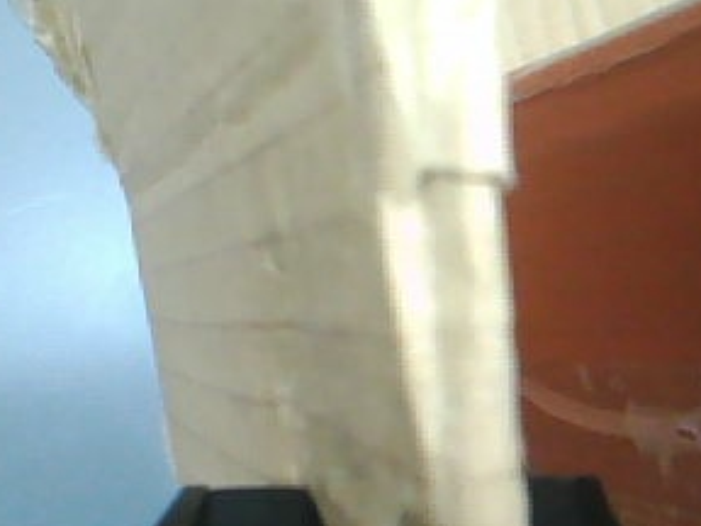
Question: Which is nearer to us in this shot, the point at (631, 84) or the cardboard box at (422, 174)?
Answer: It looks like the cardboard box at (422, 174) is nearer.

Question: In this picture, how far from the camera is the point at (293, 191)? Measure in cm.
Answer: It's 10.8 cm away.

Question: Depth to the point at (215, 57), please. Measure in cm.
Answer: Looks like 12.8 cm.

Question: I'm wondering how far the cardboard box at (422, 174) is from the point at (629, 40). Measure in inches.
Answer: Roughly 4.4 in.

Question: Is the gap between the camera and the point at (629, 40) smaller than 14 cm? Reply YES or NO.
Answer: NO

